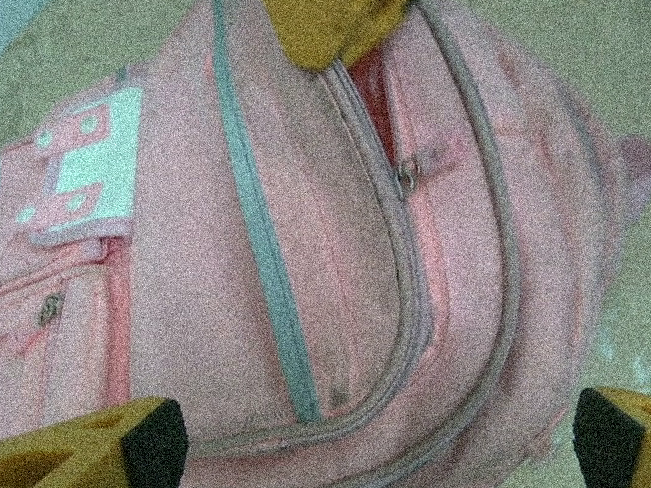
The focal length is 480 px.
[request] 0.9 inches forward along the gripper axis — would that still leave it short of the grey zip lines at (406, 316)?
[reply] Yes.
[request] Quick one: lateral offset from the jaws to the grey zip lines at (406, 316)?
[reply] 0.4 inches right.
